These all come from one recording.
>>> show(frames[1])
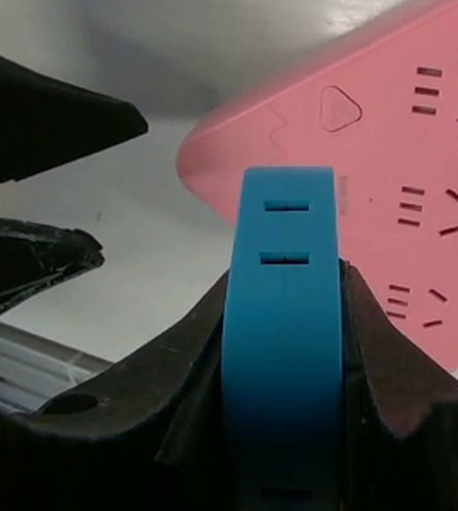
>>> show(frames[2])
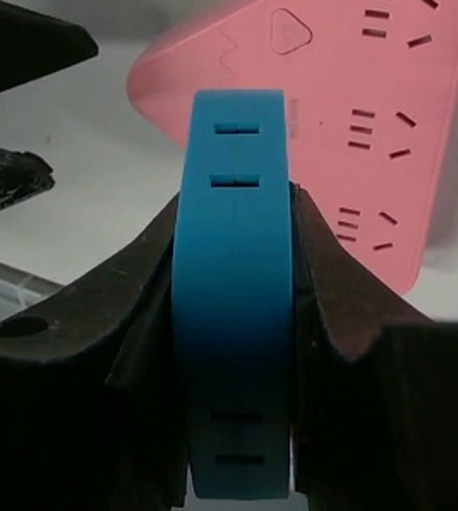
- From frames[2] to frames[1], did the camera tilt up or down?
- up
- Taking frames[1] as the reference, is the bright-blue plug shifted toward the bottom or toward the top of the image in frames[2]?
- toward the top
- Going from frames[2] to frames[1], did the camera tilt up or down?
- up
